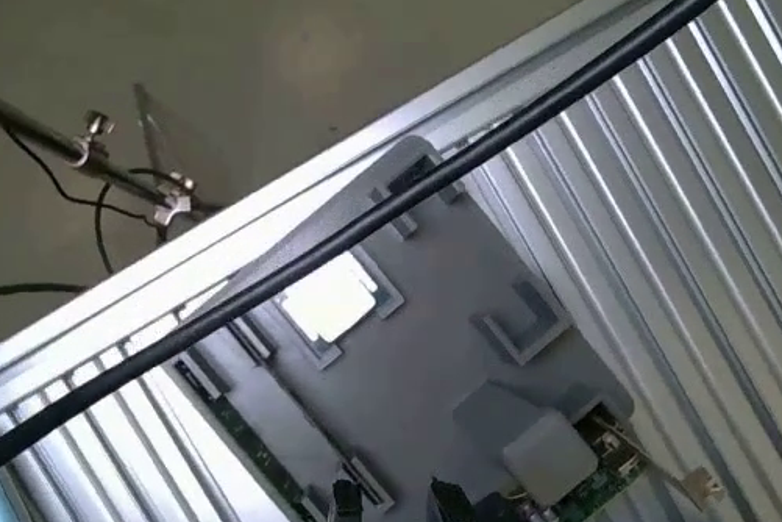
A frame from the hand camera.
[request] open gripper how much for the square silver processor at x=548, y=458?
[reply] 2.8cm
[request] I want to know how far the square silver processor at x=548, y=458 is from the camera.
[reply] 23.0cm
